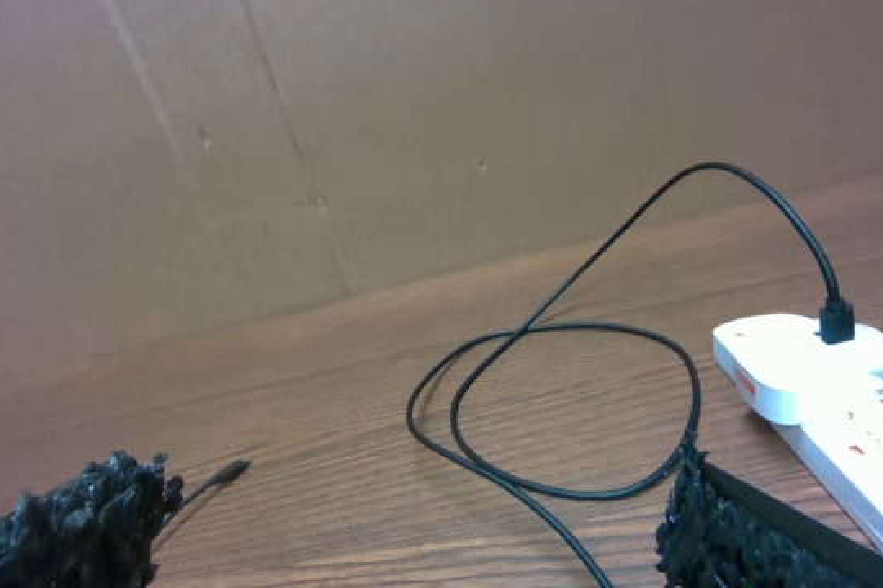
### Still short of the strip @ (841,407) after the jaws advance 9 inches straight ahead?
No

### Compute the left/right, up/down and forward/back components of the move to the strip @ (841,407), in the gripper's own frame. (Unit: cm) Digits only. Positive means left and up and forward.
[-21.6, -9.5, 15.1]

